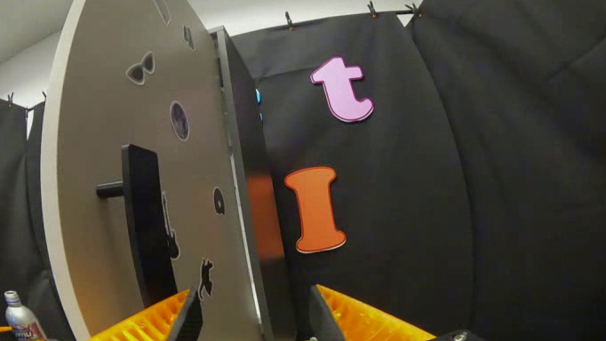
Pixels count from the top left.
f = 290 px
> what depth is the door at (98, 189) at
Roughly 11.4 centimeters from the viewpoint.
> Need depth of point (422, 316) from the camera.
Close to 72.2 centimeters.
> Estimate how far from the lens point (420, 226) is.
Point (420, 226) sits about 78.3 centimeters away.
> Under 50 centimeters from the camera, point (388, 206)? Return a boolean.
False
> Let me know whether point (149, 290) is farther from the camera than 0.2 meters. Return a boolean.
False
